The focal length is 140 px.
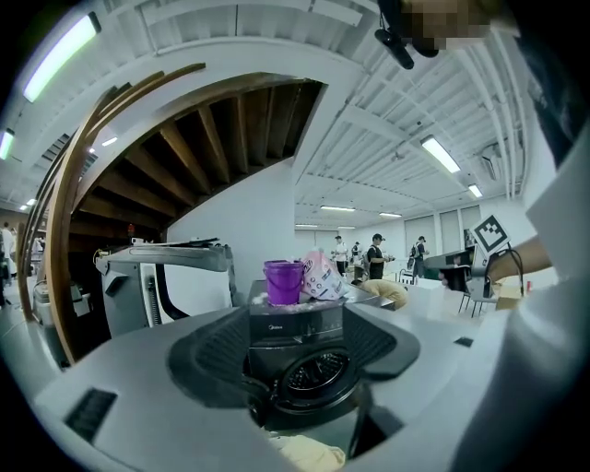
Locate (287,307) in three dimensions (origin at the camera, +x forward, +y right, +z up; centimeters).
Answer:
(49.5, -3.4, -26.7)

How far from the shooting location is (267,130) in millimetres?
1214

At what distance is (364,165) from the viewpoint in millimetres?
2352

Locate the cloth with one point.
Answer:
(308, 454)

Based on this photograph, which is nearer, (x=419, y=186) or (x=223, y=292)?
(x=223, y=292)

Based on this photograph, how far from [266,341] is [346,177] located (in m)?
3.237

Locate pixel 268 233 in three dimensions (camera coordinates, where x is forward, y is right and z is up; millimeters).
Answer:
(1897, -378, 47)

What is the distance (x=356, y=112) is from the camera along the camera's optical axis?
1158 mm

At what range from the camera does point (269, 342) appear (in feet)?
1.386

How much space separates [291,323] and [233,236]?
1561 mm

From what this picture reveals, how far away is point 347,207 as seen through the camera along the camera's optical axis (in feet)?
14.190

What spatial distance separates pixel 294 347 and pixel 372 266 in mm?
2969

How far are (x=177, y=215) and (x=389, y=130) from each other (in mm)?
2900

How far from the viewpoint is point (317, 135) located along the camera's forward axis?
56.46 inches

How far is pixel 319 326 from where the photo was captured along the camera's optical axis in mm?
461

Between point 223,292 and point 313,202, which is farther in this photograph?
point 313,202

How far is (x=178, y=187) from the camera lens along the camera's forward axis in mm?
1151

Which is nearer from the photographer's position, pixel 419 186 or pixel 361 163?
pixel 361 163
